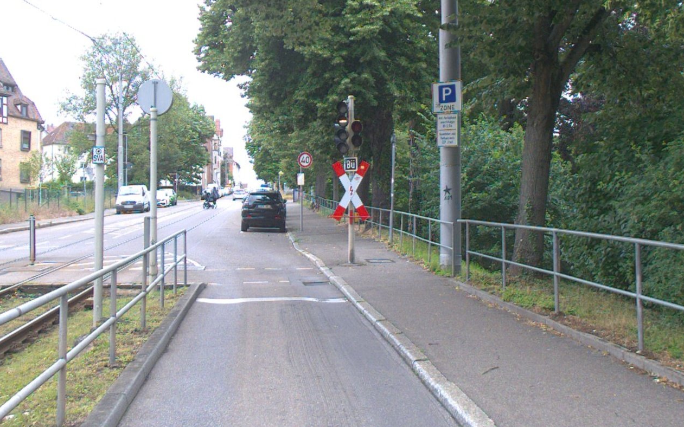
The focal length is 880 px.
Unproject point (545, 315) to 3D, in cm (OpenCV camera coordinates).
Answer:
(222, 106, 978)

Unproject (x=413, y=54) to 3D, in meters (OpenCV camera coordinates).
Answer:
(2.52, -5.38, 31.13)

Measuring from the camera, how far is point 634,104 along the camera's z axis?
50.7 ft

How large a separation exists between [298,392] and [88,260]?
15.8 meters

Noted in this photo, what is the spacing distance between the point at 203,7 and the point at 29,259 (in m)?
12.5

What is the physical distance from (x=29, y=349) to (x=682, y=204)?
790 centimetres

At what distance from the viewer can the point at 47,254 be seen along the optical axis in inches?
923

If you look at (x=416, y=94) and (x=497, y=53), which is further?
(x=416, y=94)

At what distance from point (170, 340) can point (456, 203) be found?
13.5m

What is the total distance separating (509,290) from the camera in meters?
11.5

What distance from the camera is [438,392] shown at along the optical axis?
710 cm

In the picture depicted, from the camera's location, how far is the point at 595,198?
1272cm

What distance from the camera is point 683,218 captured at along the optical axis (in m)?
9.95

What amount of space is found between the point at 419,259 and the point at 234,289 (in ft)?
18.0

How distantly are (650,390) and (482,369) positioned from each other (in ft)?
4.69

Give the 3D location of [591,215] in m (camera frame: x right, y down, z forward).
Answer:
(3.59, 0.02, 12.93)

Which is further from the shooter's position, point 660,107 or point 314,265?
point 314,265

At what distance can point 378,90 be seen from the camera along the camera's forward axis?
86.9 ft

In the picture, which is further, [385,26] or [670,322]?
[385,26]

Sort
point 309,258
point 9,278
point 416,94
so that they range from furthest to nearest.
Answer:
point 416,94 > point 309,258 > point 9,278

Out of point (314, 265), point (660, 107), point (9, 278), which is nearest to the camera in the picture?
point (660, 107)

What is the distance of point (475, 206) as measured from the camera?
21655 millimetres

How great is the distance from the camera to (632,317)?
10296 mm
